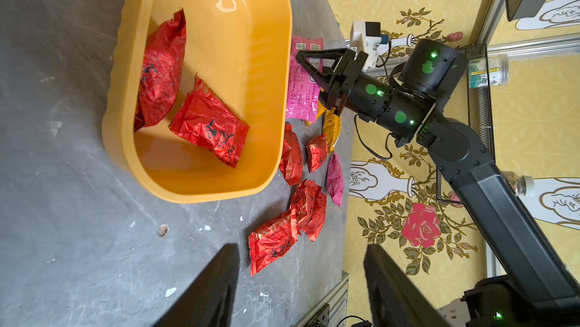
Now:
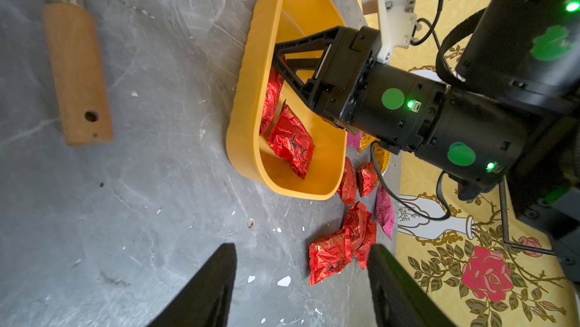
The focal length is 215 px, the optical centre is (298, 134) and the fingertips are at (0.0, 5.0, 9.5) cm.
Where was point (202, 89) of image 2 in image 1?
[44, 59]
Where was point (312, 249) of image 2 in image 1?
[252, 238]
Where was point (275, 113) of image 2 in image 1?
[177, 92]
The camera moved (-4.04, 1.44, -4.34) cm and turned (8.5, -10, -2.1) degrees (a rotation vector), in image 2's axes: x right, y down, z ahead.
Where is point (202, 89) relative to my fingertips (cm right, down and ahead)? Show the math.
Match in image 1: (44, 59)
Lens distortion: small
Without the rotation = (44, 59) rotated by (-8.5, 10, 2.1) degrees = (128, 95)
Parallax in x = 128 - 202 = -74 px
Pixels from centre = 128 - 298 = -170 px
Depth = (focal length * move right - pixels from centre * move ahead) / parallax = (215 * (-4.04) - (-170) * (-4.34)) / (-74) = (-868.6 - 737.8) / (-74) = -1606.4 / (-74) = 21.7 cm
Right of the camera ~ -9.7 cm
Down from the camera ~ -4.3 cm
Offset = (right, down, depth) - fingertips = (-9.7, -4.3, 21.7) - (0.0, 5.0, 9.5) = (-9.7, -9.3, 12.2) cm
Between the fingers? no
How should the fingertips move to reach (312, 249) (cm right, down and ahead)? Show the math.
Match in image 1: (252, 238)
Lens distortion: small
Without the rotation = (252, 238) rotated by (-8.5, 10, 2.1) degrees = (283, 276)
Parallax in x = 283 - 312 = -29 px
Pixels from centre = 283 - 298 = -15 px
Depth = (focal length * move right - pixels from centre * move ahead) / parallax = (215 * (-4.04) - (-15) * (-4.34)) / (-29) = (-868.6 - 65.1) / (-29) = -933.7 / (-29) = 32.2 cm
Right of the camera ~ 2.1 cm
Down from the camera ~ 16.1 cm
Offset = (right, down, depth) - fingertips = (2.1, 16.1, 32.2) - (0.0, 5.0, 9.5) = (2.1, 11.1, 22.7) cm
Between the fingers? no
